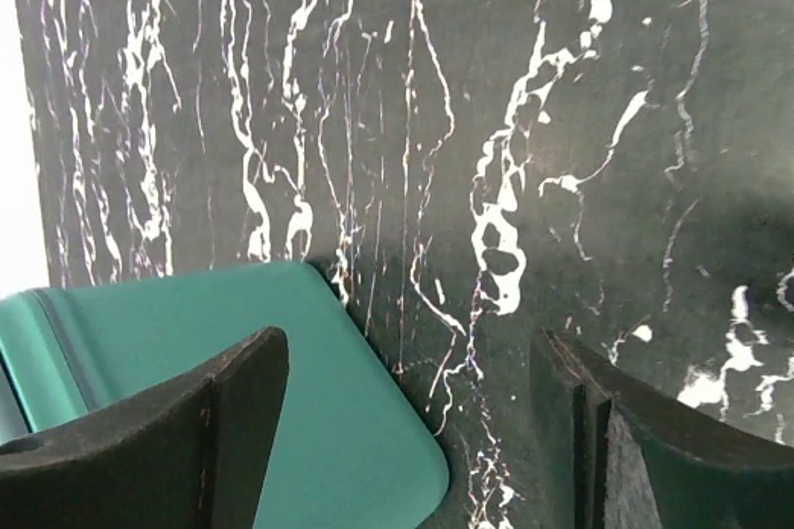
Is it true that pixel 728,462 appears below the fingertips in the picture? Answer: Yes
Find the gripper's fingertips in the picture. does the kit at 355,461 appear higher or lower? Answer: Lower
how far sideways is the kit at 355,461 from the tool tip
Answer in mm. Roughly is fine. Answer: Left 26 millimeters
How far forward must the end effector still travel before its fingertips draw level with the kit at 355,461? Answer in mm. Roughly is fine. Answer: 12 millimeters
